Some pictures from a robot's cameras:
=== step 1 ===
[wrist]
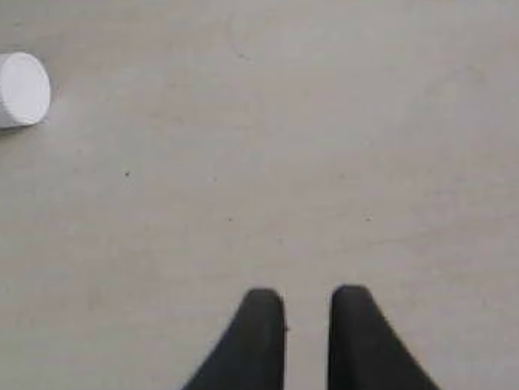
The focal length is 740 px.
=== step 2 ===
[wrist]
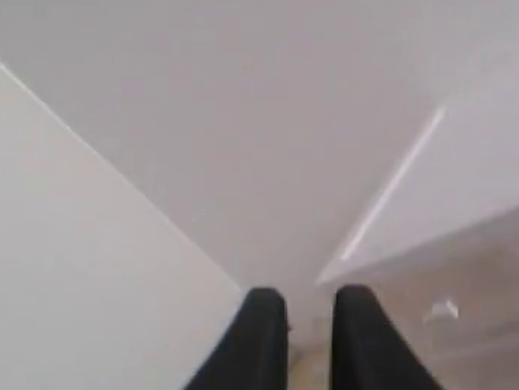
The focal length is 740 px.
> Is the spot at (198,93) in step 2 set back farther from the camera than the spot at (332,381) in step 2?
Yes.
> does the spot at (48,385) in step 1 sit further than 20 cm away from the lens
Yes.
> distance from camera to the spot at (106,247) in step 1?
Depth: 32.1 cm.
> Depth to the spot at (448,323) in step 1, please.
The camera is 24.9 cm from the spot at (448,323) in step 1.
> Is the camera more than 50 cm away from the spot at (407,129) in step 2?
Yes.
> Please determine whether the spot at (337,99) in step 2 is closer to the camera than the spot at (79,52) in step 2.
Yes.
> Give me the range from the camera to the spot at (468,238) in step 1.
I'd estimate 26.3 cm.
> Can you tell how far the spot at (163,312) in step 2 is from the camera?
108.7 cm from the camera.
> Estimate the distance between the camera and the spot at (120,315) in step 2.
Approximately 105.7 cm.
